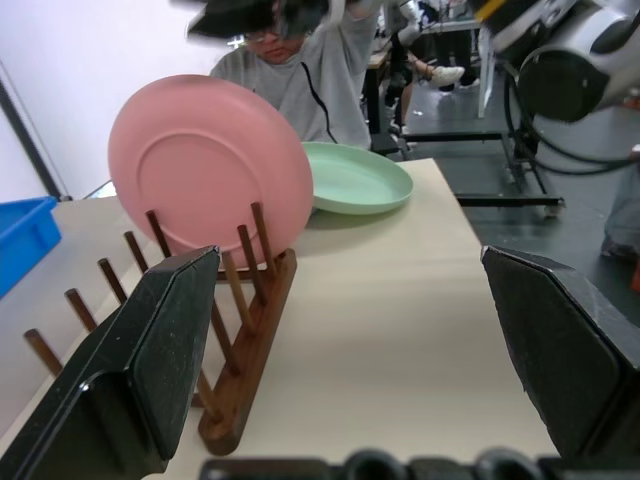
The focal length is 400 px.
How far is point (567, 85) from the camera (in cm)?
29.4
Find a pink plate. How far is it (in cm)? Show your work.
Position in the image: (201, 149)
Edge pixels: (109, 146), (312, 190)
Apparent size = √((312 - 109)² + (190 - 146)²) = 208 px
Real size ≈ 18.7 cm
Depth = focal length × real size / apparent size = 400 × 18.7 / 208 = 36.0 cm
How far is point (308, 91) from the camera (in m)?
1.070
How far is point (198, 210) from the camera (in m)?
0.372
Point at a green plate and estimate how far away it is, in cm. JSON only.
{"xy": [356, 182], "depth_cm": 57.7}
